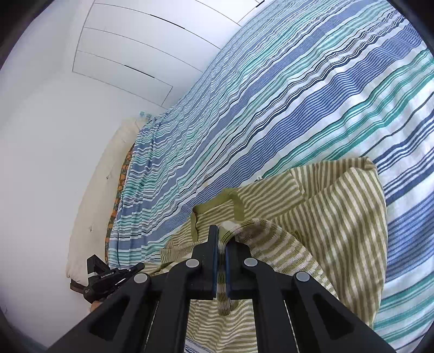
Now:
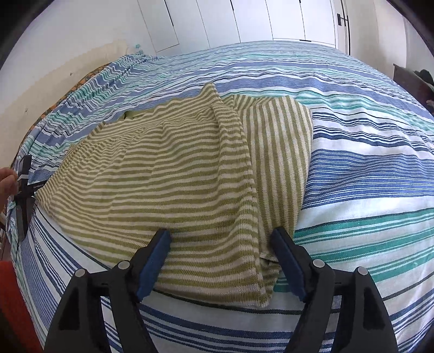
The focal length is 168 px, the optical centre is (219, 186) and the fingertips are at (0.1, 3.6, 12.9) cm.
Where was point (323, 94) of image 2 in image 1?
[363, 99]
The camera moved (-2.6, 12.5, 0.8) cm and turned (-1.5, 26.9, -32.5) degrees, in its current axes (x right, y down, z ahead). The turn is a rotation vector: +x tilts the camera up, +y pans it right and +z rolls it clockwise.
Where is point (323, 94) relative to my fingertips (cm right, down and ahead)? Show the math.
Same point in image 1: (363, 99)
Lens distortion: too large to triangulate
Depth ≈ 18.6 cm
Right of the camera ≈ 15.6 cm
Down from the camera ≈ -13.7 cm
Offset = (right, down, depth) - fingertips = (15.6, -13.7, 18.6) - (0.1, 3.6, 12.9) = (15.5, -17.3, 5.7) cm
Between the fingers? no
